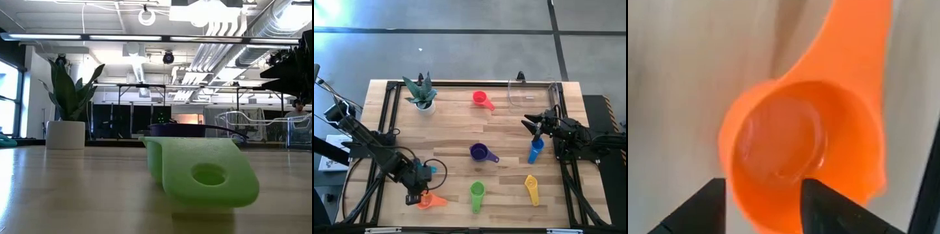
Q: Report the depth value at the orange cup at pixel column 805, row 147. Use mm.
A: 215
Q: Which one is deeper in the image, the point at column 899, row 26 or the point at column 734, row 117?
A: point at column 899, row 26
Q: distance the orange cup at pixel column 805, row 147 and the point at column 652, row 37
Use mm.
A: 106
Q: Let me know the depth of the point at column 768, row 16. Use mm.
A: 210
Q: Estimate the distance from the camera to the point at column 873, row 185. Use mm.
A: 183
Q: Is the point at column 844, row 172 less than 300 millimetres from the camera?
A: Yes.
